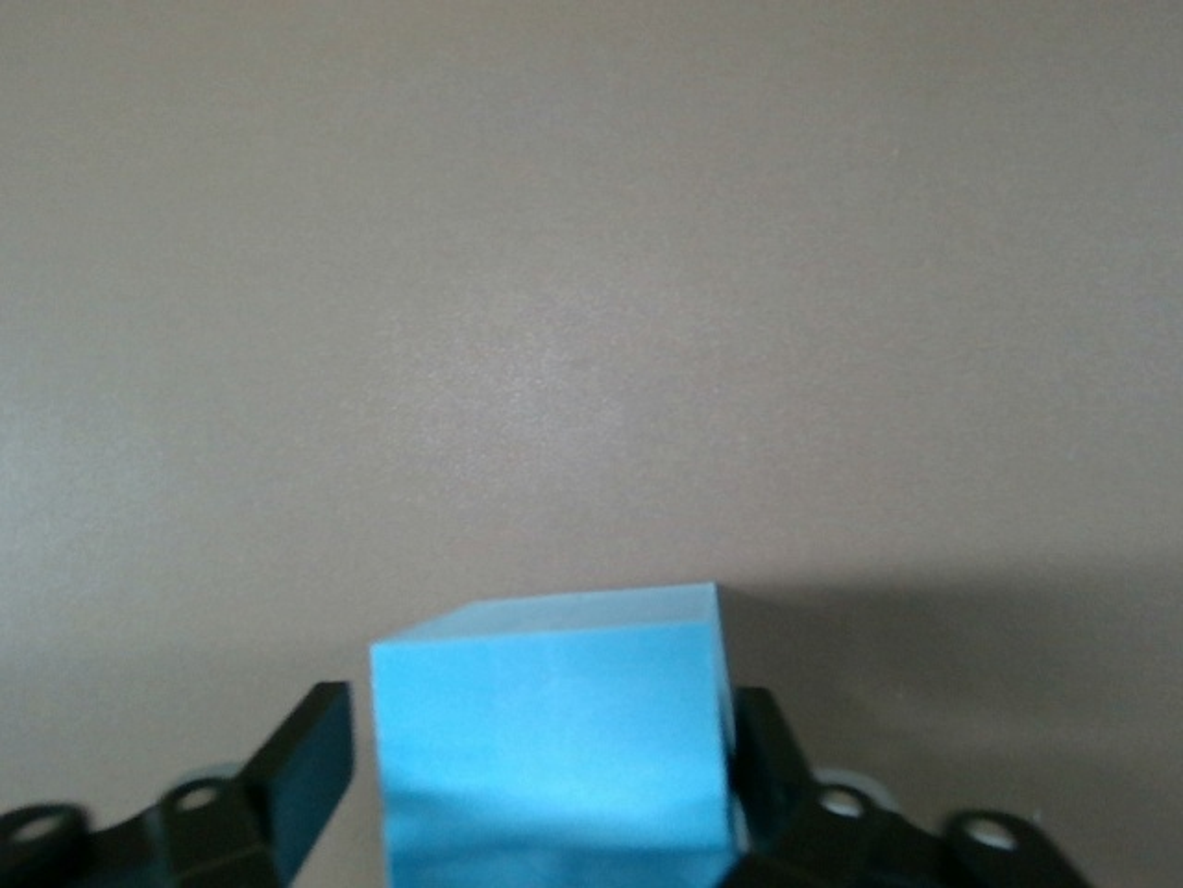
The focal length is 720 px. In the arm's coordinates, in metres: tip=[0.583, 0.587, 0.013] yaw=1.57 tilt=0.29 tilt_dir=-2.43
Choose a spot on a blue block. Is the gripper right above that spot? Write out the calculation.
Blue block: at (546, 731)
Where the gripper would land: (549, 707)
Gap right in the image: about 0.011 m
Gap up in the image: about 0.008 m, after correcting for the viewing angle (in raw pixels, the point is below the landing spot)
Image right, in the arm's axes = (cos(yaw), sin(yaw)) = (cos(1.57), sin(1.57)) = (0.001, 1.000)
Image up, in the arm's axes = (-sin(yaw), cos(yaw)) = (-1.000, 0.001)
Move = gap right * image right + gap up * image up = 0.011 * (0.001, 1.000) + 0.008 * (-1.000, 0.001) = (-0.008, 0.011) m
Target = tip + move = (0.583, 0.587) + (-0.008, 0.011) = (0.575, 0.598) m
Distance to move = sqrt((-0.008)^2 + 0.011^2) = 0.014 m
Lined up (within 0.02 m)? 0.014 < 0.02, so yes
